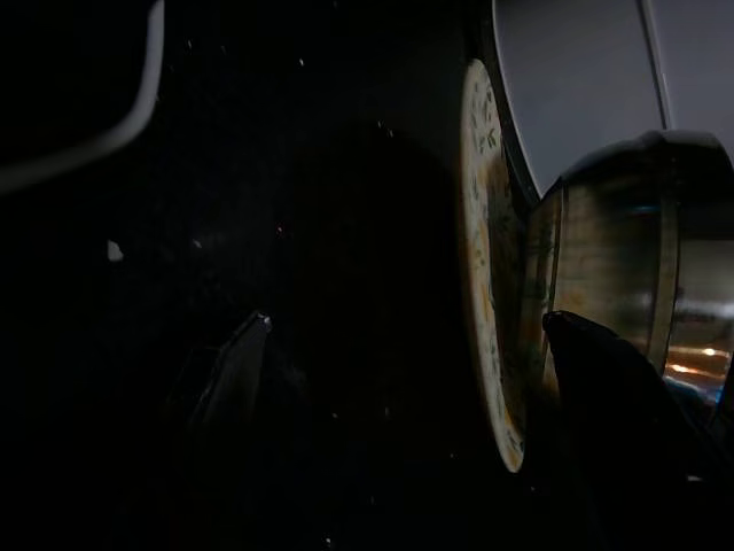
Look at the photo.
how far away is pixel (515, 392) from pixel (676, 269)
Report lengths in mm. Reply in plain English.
Straight line: 76 mm.
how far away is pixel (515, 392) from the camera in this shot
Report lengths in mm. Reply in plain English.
182 mm.
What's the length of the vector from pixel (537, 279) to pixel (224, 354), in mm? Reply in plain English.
Straight line: 159 mm.
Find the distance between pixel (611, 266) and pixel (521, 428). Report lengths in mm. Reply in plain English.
Estimated: 74 mm.
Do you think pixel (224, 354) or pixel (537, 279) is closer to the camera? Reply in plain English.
Looks like pixel (224, 354).
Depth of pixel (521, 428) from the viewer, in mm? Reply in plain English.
177 mm or so.
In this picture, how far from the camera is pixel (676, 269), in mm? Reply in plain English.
Depth: 174 mm.
